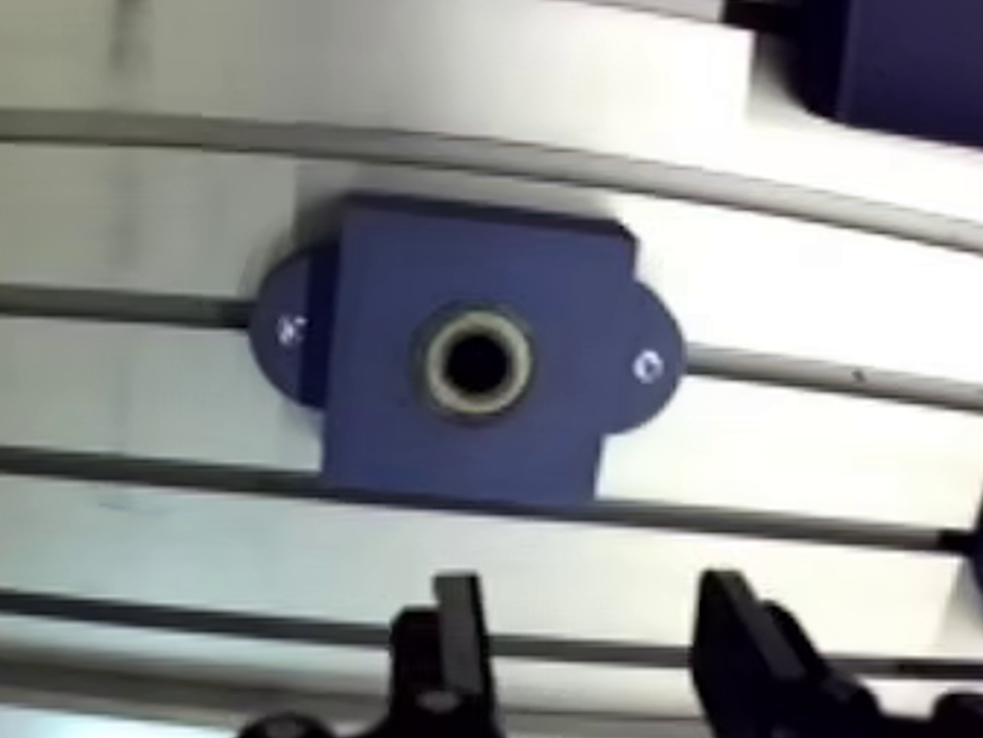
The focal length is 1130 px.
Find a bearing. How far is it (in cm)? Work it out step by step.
Position in the image: (478, 326)
Endpoints: (422, 361), (530, 361)
Size in pixels = 530 - 422 = 108 px
Physical size ≈ 2.8 cm
Distance = focal length × physical size / size in pixels = 1130 × 2.8 / 108 = 29.3 cm
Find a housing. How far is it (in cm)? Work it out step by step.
Position in the image: (384, 414)
Endpoints: (249, 328), (679, 378)
Size in pixels = √((679 - 249)² + (378 - 328)²) = 433 px
Physical size ≈ 11.8 cm
Distance = focal length × physical size / size in pixels = 1130 × 11.8 / 433 = 30.8 cm
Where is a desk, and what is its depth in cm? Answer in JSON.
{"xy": [39, 265], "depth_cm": 29.6}
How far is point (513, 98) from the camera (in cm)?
27.9
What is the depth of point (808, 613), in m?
0.35
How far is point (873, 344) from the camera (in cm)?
30.9
